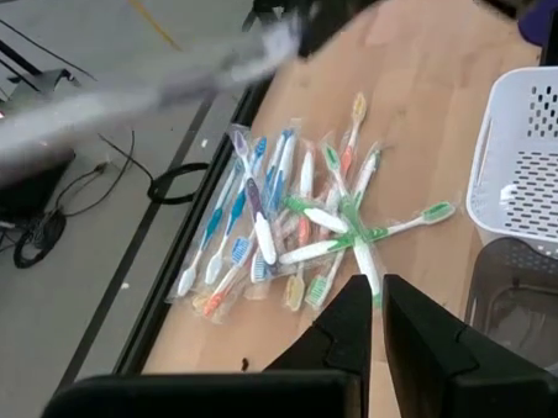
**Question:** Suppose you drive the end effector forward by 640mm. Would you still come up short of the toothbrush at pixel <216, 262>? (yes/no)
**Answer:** no

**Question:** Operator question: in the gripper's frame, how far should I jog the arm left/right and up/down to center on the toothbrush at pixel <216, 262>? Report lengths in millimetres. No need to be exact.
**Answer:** 130 left / 125 down

